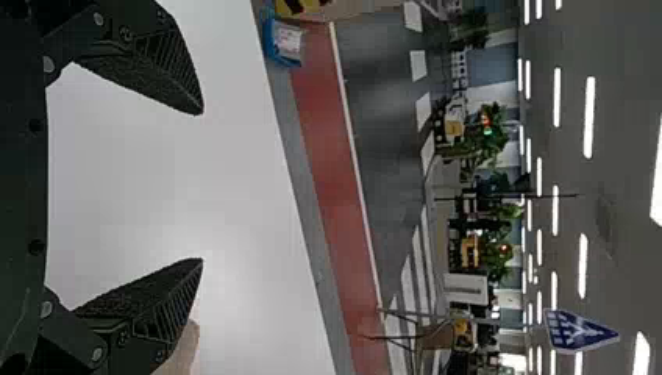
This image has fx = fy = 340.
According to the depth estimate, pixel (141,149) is 1.1 ft from the camera.
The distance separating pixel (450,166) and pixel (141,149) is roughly 30.9 ft.
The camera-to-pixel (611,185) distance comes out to 14.8 ft.
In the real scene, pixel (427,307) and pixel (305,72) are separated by 16.1 ft, point to point.
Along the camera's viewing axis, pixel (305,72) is 7.9 ft out.
